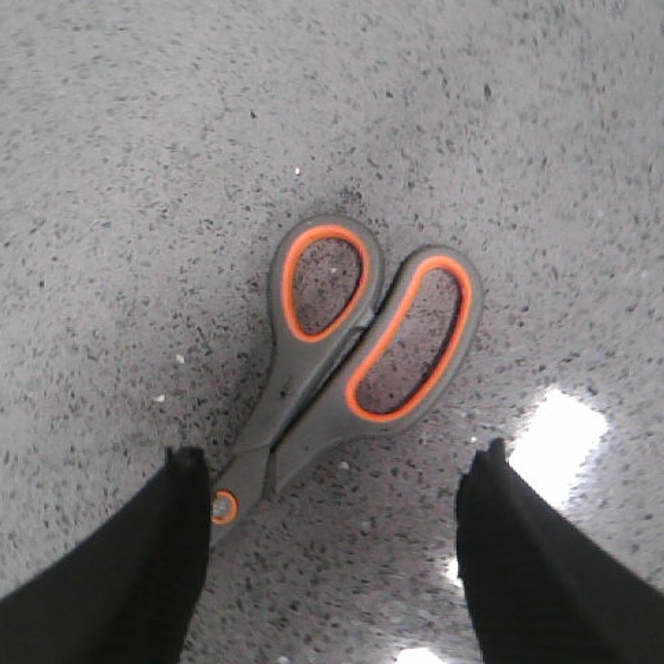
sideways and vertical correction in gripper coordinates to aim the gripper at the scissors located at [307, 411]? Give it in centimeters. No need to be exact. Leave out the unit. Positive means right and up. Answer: -1, -5
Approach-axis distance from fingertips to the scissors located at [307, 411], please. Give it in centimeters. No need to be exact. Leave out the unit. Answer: 11
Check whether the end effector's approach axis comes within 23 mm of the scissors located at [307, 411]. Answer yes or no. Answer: No.
